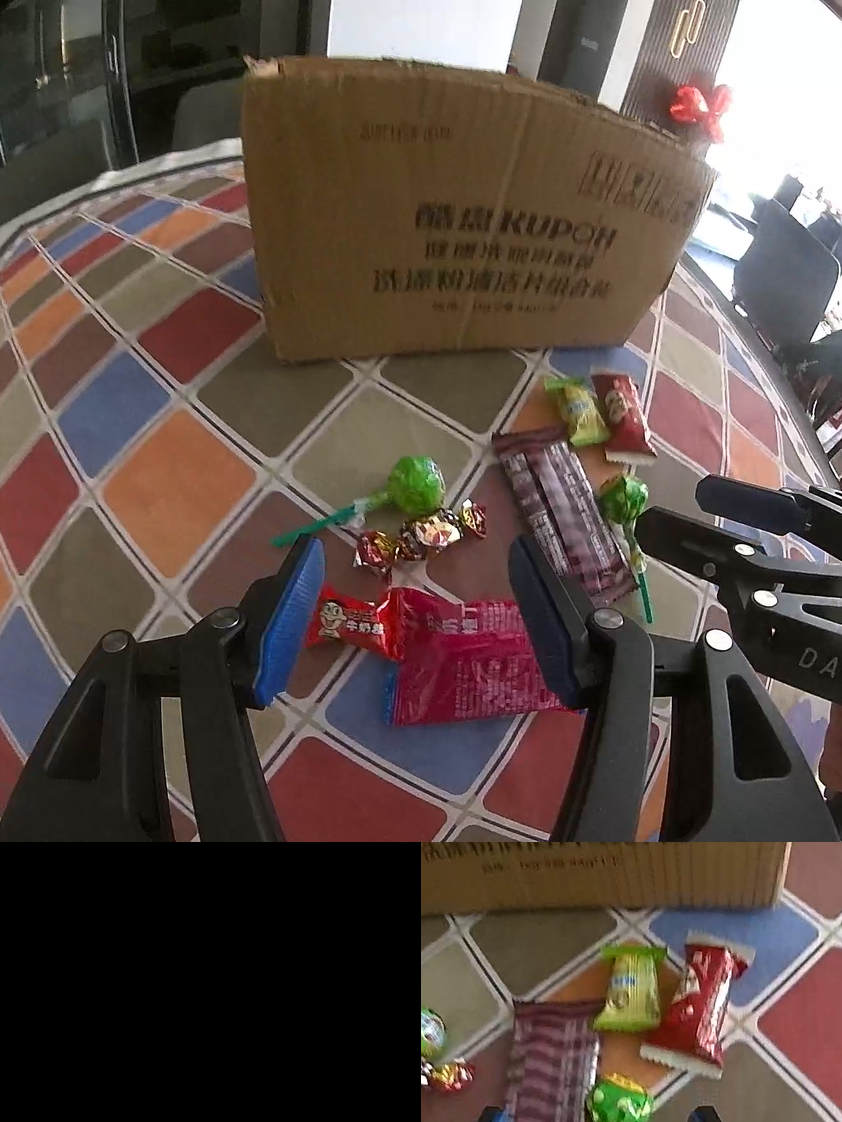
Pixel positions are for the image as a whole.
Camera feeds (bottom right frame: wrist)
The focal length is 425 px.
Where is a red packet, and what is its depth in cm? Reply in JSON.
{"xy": [698, 1009], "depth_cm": 16.7}
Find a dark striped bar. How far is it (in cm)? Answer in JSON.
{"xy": [551, 1105], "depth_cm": 16.9}
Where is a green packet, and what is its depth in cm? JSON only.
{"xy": [630, 989], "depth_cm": 18.3}
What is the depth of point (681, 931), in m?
0.21
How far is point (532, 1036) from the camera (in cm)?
18.7
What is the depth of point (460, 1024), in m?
0.21
